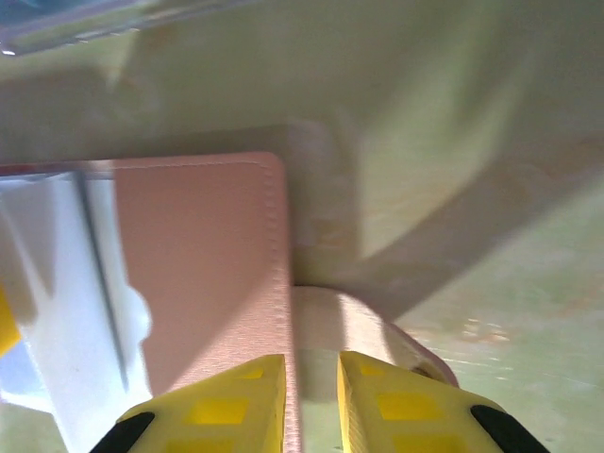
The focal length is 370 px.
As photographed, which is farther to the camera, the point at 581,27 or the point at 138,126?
the point at 138,126

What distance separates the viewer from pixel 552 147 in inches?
3.38

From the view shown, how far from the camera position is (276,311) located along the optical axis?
0.374 feet

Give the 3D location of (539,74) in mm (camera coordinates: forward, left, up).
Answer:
(83, -54, 35)

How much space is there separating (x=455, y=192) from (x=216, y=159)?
6.7 centimetres

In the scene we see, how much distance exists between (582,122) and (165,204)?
0.372ft

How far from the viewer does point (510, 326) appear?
0.099 meters

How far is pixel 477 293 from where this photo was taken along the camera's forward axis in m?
0.100

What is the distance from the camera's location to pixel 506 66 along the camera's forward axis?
84 mm

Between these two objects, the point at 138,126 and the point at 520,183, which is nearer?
the point at 520,183

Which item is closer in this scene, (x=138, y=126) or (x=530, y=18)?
(x=530, y=18)

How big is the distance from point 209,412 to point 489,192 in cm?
8.2

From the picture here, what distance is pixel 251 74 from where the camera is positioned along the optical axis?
10.3cm

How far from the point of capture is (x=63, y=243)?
0.400ft

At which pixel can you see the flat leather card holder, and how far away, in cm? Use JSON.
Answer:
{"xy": [198, 274], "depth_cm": 11.8}

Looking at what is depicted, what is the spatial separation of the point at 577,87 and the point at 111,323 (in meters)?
0.161

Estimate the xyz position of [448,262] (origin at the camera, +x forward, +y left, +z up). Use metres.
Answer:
(0.100, -0.039, -0.010)

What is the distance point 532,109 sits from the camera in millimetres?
85
